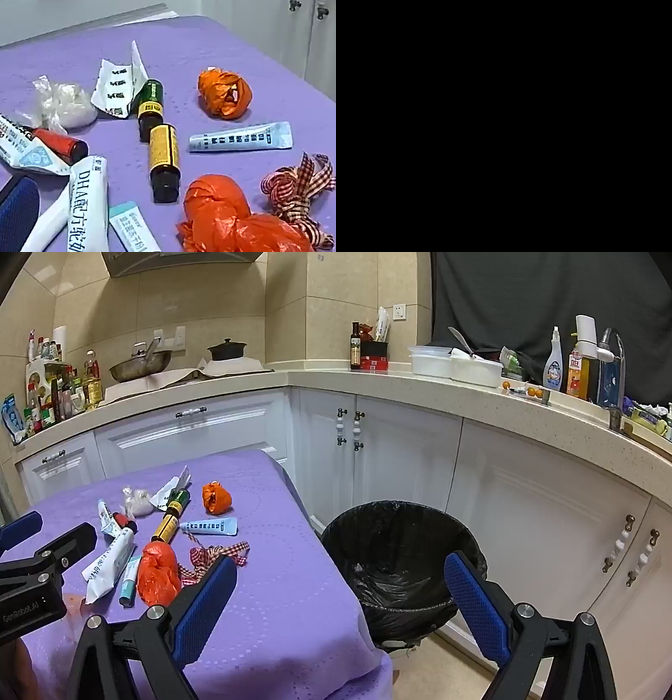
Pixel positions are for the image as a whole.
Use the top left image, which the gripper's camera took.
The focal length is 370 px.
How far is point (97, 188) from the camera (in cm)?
23.7
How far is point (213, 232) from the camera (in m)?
0.197
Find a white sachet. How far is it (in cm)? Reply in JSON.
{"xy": [88, 244], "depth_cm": 19.9}
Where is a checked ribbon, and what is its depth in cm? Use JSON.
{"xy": [294, 190], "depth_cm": 24.0}
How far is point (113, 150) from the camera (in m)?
0.316
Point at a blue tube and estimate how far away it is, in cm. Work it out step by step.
Position in the image: (241, 137)
Opposite edges: (188, 144), (292, 135)
Size in the image = √((292 - 188)² + (144 - 135)²) = 104 px
Physical size ≈ 8.9 cm
Depth = focal length · physical size / size in the image = 370 · 8.9 / 104 = 31.7 cm
